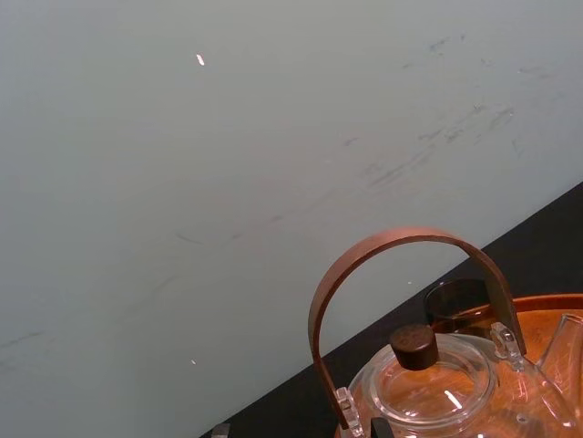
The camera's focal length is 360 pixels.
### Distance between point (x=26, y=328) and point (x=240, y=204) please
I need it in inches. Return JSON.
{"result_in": 9.5}

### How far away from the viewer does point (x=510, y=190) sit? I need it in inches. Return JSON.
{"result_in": 20.2}

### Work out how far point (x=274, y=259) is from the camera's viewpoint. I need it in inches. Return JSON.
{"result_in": 16.3}

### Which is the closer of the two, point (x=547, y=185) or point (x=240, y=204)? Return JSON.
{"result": "point (x=240, y=204)"}

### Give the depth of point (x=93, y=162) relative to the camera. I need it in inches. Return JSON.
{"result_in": 13.5}

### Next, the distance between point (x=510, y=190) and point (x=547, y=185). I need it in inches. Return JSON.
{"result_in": 3.0}

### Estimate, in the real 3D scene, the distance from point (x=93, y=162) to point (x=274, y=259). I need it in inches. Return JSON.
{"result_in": 8.2}

